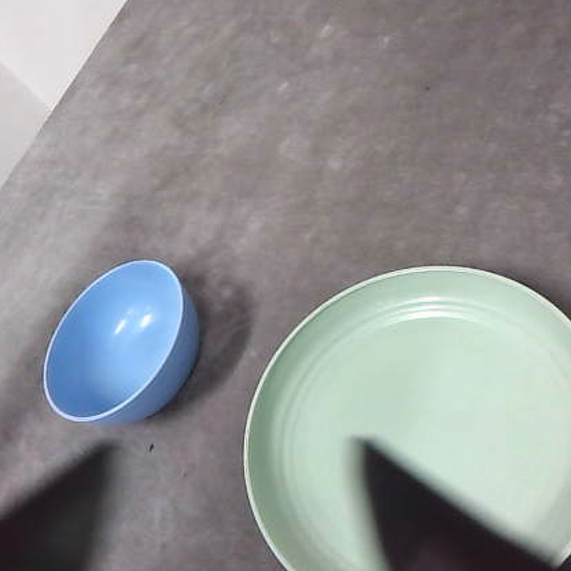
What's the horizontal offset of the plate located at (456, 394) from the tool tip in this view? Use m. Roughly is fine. 0.13 meters to the right
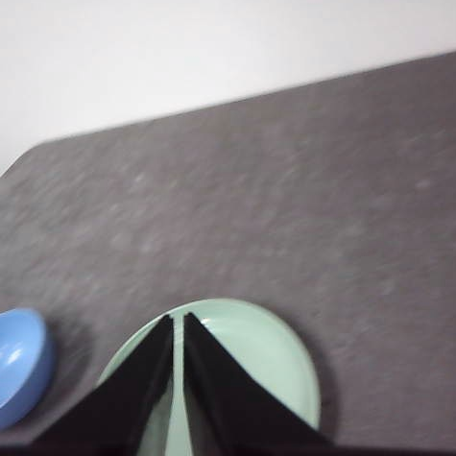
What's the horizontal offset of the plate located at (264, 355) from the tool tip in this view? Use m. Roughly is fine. 0.08 meters to the right
